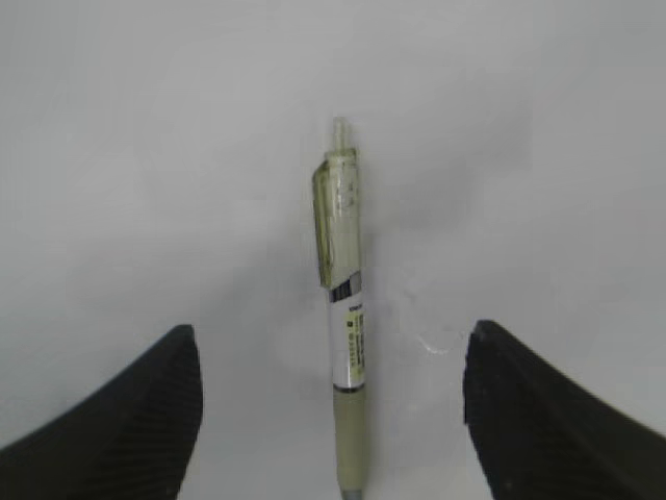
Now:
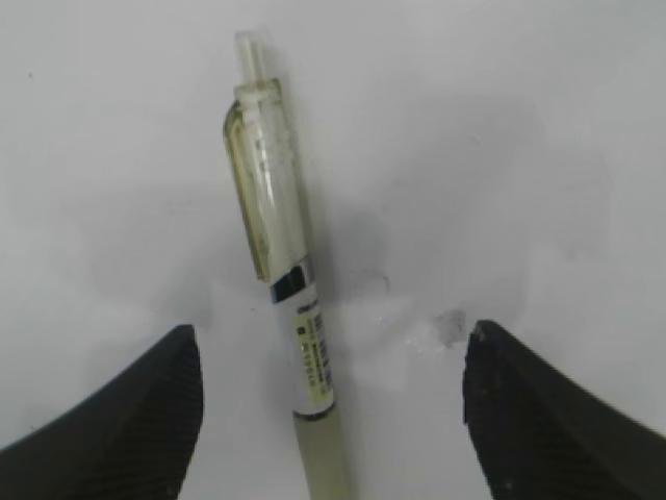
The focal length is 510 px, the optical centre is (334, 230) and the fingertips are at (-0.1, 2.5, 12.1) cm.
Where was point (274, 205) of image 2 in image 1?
[341, 233]
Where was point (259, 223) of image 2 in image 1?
[328, 244]
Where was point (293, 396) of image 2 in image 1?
[336, 373]
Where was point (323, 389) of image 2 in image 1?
[359, 369]
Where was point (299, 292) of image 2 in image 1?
[350, 297]
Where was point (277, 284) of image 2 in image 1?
[335, 290]
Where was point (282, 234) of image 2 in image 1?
[345, 254]
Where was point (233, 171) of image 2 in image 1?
[314, 207]
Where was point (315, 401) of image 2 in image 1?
[353, 378]
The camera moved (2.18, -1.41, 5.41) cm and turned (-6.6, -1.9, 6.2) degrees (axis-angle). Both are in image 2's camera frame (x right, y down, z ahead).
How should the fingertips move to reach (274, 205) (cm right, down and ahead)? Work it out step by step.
Same point in image 1: (341, 233)
Lens distortion: small
With the camera's turn undone = (341, 233) rotated by (6.6, 1.9, -6.2) degrees = (355, 172)
Shift in x = 355 - 274 = 81 px
Pixels from centre = 355 - 334 = 21 px
Depth = (focal length · move right - pixels from centre · move ahead) / shift = (510 · 2.18 - 21 · 5.41) / 81 = (1111.8 - 113.61) / 81 = 998.19 / 81 = 12.3 cm
Right of the camera = (x - centre x) · depth / focal length = (274 - 334) · 12.3 / 510 = -1.4 cm
Down from the camera = (y - centre y) · depth / focal length = (205 - 230) · 12.3 / 510 = -0.6 cm
Offset = (right, down, depth) - fingertips = (-1.4, -0.6, 12.3) - (-0.1, 2.5, 12.1) = (-1.3, -3.1, 0.2) cm
Would closing now pinch that exact spot? no
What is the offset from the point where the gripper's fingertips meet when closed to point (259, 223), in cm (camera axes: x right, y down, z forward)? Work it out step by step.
Same point in image 1: (328, 244)
Lens distortion: small
With the camera's turn undone = (328, 244) rotated by (6.6, 1.9, -6.2) degrees = (343, 185)
Shift in x = 343 - 259 = 84 px
Pixels from centre = 343 - 334 = 9 px
Depth = (focal length · move right - pixels from centre · move ahead) / shift = (510 · 2.18 - 9 · 5.41) / 84 = (1111.8 - 48.69) / 84 = 1063.11 / 84 = 12.7 cm
Right of the camera = (x - centre x) · depth / focal length = (259 - 334) · 12.7 / 510 = -1.9 cm
Down from the camera = (y - centre y) · depth / focal length = (223 - 230) · 12.7 / 510 = -0.2 cm
Offset = (right, down, depth) - fingertips = (-1.9, -0.2, 12.7) - (-0.1, 2.5, 12.1) = (-1.8, -2.7, 0.6) cm
Would closing now pinch that exact spot? no
